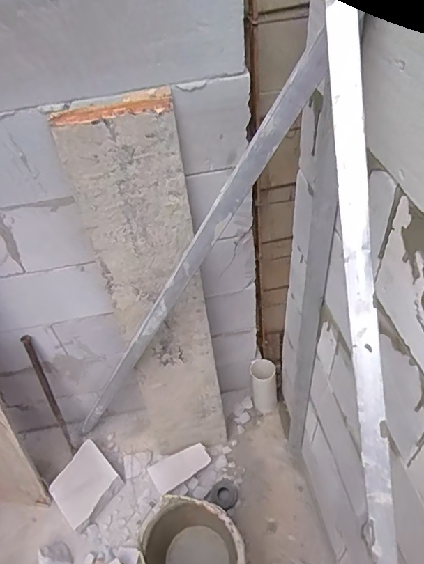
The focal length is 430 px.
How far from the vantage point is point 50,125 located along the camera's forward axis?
2.581 ft

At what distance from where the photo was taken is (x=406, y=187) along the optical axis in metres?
0.546

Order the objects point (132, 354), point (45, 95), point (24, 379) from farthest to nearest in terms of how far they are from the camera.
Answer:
point (24, 379) → point (132, 354) → point (45, 95)

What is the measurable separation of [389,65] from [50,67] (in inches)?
21.66

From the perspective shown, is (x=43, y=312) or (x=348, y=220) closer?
(x=348, y=220)

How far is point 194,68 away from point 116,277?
1.652ft

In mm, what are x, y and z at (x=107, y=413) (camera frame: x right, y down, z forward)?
(-385, 486, 1595)

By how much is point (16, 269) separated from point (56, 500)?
0.806 metres

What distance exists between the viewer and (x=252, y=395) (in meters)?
1.564

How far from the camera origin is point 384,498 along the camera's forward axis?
1.832ft

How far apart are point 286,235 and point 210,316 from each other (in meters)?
0.321

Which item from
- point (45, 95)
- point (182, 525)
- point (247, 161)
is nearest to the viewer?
point (247, 161)

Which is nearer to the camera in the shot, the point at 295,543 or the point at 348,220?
the point at 348,220

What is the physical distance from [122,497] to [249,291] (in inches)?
32.09

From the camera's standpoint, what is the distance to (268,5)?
2.492 ft

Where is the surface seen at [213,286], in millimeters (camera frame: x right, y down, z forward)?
(3, 12, 1159)

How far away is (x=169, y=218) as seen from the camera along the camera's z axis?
957mm

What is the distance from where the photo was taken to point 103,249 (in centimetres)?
99.2

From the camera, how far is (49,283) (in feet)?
3.595

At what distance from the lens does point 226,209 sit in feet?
2.450

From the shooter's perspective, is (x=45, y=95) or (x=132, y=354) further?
(x=132, y=354)

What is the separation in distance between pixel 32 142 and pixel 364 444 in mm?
763

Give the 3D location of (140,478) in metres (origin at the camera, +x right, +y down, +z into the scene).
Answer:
(-0.242, 0.667, 1.461)
